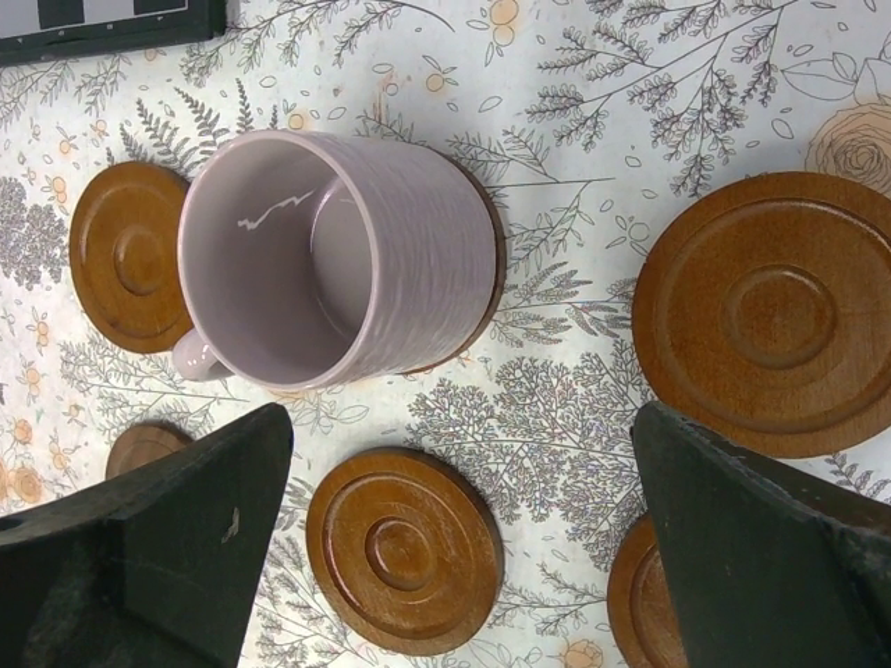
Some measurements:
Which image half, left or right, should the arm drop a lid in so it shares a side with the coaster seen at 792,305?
right

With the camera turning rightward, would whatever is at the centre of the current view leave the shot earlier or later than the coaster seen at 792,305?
earlier

